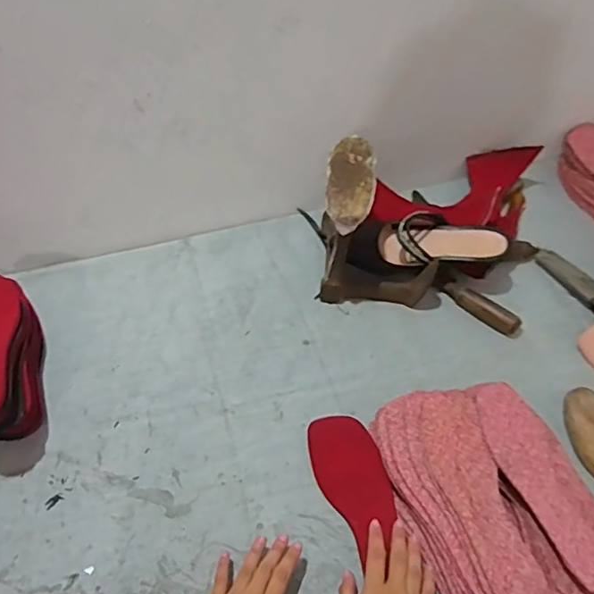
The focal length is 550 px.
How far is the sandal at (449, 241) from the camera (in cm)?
77.6
